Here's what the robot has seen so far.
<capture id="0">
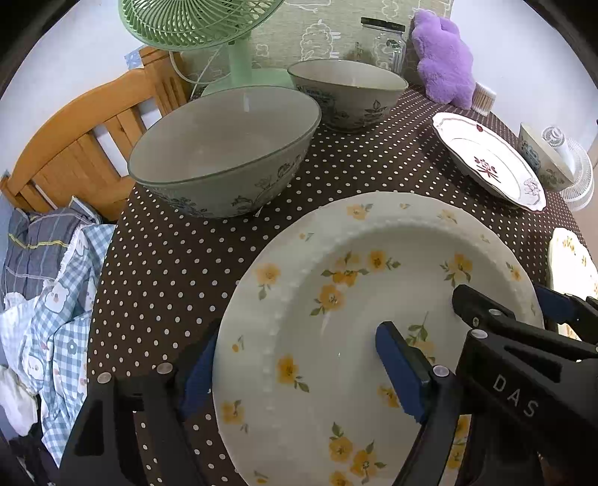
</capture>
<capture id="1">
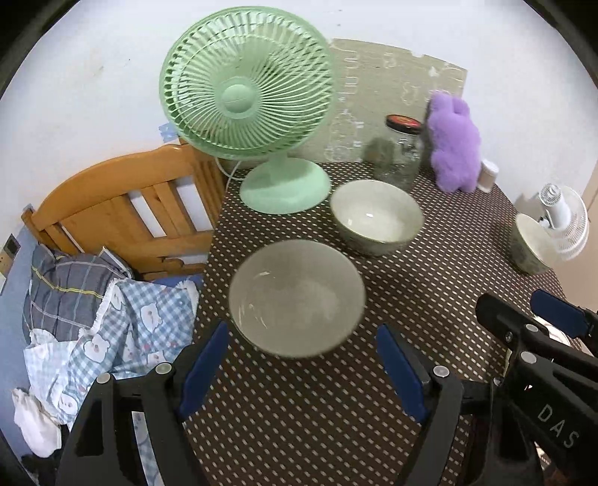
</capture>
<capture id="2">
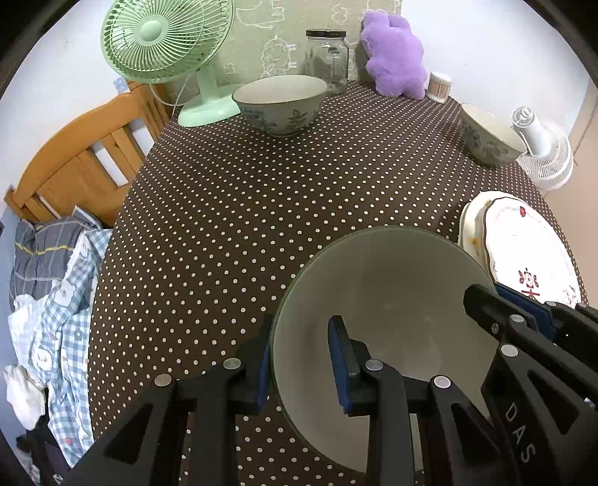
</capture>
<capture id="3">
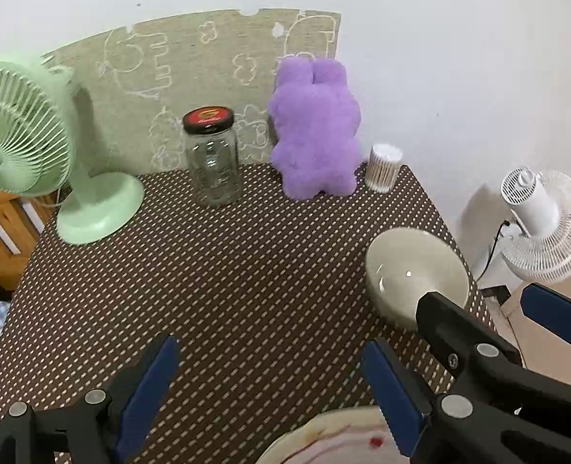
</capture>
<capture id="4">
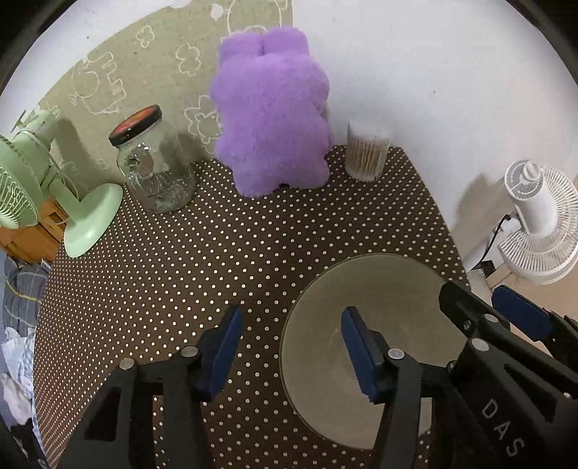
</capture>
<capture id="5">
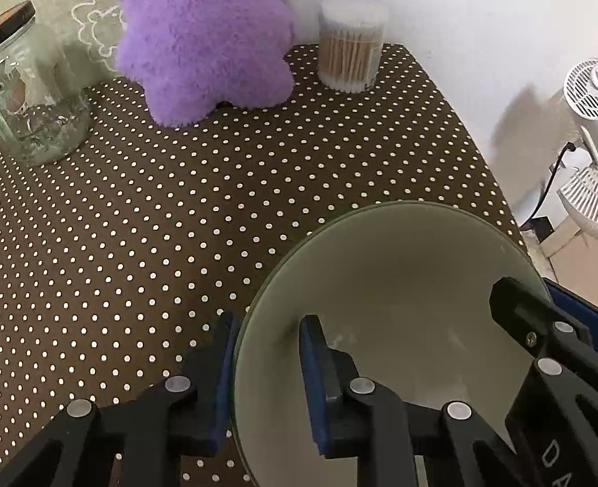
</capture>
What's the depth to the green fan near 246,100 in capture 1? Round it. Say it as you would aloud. nineteen centimetres
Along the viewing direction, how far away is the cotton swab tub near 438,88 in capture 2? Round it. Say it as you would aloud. thirty-four centimetres
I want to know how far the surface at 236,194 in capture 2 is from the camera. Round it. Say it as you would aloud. twenty-three centimetres
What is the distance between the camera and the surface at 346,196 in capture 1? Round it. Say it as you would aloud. thirty-one centimetres
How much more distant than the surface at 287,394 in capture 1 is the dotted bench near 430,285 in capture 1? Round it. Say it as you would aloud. seven centimetres
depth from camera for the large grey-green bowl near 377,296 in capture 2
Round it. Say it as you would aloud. thirteen centimetres
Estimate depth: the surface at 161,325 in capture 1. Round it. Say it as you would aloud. fifty-four centimetres
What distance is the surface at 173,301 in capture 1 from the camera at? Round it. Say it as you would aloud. fifty-eight centimetres
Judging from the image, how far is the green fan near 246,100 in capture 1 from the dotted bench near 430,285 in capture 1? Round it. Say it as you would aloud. thirty-two centimetres
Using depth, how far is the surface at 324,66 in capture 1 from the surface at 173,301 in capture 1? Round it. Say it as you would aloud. sixty-five centimetres
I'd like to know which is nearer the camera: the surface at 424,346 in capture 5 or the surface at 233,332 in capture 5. the surface at 233,332 in capture 5
